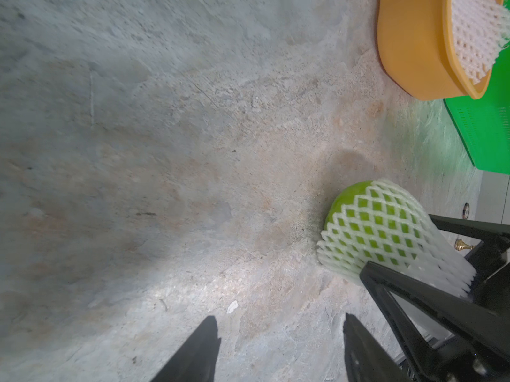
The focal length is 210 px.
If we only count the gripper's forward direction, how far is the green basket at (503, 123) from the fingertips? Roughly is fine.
10 inches in the pointing direction.
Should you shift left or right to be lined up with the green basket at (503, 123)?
Right, no doubt.
